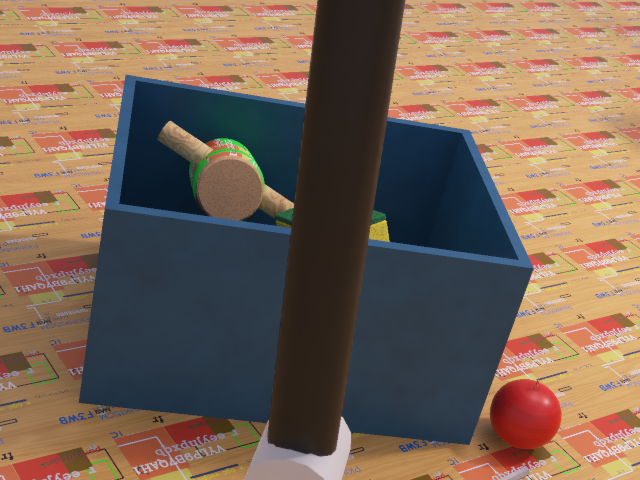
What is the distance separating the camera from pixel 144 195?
1297 millimetres

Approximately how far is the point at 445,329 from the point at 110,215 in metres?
0.34

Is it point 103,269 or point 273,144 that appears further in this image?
point 273,144

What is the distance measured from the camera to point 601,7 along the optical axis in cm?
272.6

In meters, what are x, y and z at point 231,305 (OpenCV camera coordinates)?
(-0.083, 0.061, 1.040)

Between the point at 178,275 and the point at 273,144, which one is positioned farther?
the point at 273,144

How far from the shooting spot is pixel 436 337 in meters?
1.08

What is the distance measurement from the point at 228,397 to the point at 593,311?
0.57 metres

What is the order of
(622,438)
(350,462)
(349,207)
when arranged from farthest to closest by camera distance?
(622,438), (350,462), (349,207)

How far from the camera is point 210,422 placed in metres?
1.10

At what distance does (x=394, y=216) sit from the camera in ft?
4.40

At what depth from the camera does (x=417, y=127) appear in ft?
4.21

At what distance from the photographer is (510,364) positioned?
51.22 inches

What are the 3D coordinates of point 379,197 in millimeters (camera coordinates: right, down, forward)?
(71, -51, 1326)

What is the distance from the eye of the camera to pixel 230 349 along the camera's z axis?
41.97 inches

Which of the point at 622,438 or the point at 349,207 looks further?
the point at 622,438

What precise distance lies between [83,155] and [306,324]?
88.7cm

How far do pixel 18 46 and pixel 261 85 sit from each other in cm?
39.5

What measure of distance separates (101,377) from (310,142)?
1.650 ft

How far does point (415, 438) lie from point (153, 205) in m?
0.41

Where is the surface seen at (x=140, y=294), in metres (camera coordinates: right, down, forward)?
(-0.165, 0.050, 1.025)

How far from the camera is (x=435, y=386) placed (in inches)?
43.77

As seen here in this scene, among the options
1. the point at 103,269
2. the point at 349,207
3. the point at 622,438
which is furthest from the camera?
the point at 622,438
